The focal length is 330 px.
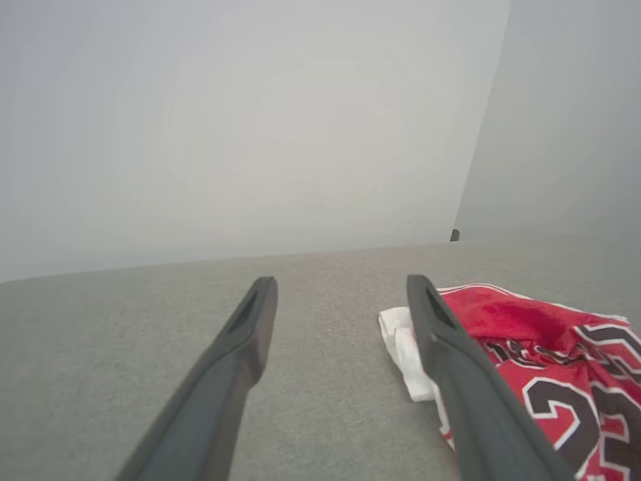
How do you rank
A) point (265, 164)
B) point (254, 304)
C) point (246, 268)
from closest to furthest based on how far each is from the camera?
point (254, 304)
point (246, 268)
point (265, 164)

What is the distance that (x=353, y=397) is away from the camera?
0.244 metres

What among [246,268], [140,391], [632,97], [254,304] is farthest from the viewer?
[632,97]

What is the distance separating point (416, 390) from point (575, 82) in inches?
33.62

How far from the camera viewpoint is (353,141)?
1.872 ft

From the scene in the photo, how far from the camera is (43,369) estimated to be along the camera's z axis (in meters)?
0.283

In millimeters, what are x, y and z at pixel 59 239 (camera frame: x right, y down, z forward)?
(-407, -2, 534)

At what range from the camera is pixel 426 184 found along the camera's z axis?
0.654 m

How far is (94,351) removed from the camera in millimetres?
298

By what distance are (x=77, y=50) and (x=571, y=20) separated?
895 mm

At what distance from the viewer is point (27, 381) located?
27.3 centimetres

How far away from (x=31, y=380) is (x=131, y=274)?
0.151 meters

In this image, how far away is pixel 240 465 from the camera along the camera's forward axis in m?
0.211

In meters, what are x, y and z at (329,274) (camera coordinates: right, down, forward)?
(0.011, 0.039, 0.377)

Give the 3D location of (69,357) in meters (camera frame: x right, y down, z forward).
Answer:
(-0.215, 0.100, 0.292)

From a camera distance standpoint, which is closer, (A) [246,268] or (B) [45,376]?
(B) [45,376]

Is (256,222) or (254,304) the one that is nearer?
(254,304)

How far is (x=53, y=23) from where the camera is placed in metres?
0.397

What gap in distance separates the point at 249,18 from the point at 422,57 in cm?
28.2

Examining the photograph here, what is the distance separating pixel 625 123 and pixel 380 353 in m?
1.020

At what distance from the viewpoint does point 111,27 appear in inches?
16.37

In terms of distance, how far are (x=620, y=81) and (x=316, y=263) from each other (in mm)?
926
